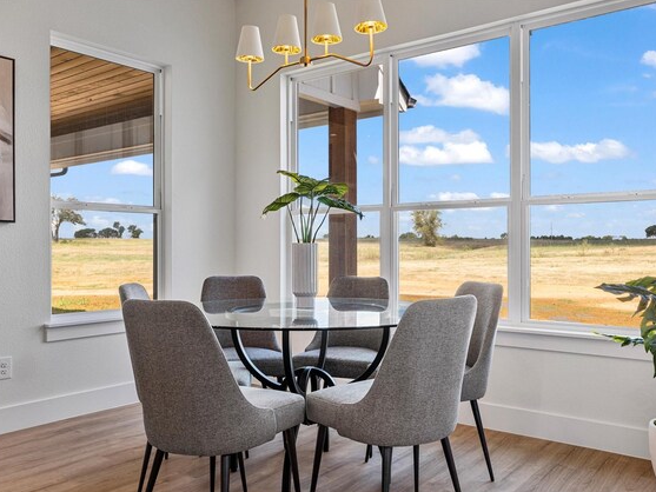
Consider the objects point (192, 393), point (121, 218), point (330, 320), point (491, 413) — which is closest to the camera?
point (192, 393)

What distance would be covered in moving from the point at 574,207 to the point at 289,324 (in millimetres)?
1899

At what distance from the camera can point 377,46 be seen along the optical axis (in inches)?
157

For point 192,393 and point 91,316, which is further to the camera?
point 91,316

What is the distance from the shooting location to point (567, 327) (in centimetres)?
327

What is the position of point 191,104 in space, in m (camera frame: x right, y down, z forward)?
(-1.03, -1.07, 4.45)

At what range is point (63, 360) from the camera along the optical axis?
12.1 ft

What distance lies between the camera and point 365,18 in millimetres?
2434

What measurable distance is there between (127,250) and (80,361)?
2.72 feet

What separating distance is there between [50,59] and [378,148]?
2160mm

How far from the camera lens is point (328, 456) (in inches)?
118

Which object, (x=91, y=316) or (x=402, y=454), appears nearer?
(x=402, y=454)

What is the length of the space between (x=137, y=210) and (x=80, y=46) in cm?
113

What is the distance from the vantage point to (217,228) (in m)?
4.66

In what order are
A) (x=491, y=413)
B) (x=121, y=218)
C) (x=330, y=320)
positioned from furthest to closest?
(x=121, y=218) → (x=491, y=413) → (x=330, y=320)

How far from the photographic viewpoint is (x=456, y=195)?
12.2ft

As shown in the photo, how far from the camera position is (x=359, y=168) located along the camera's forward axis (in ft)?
13.7

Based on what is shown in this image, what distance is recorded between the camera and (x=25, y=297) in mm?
3510

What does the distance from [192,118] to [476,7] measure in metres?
2.19

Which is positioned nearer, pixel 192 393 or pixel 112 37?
pixel 192 393

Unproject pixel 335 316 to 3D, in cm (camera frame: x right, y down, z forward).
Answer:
(3, 31, 255)

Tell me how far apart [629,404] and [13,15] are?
13.2ft

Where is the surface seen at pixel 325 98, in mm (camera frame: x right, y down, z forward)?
(-17, -1110, 4395)
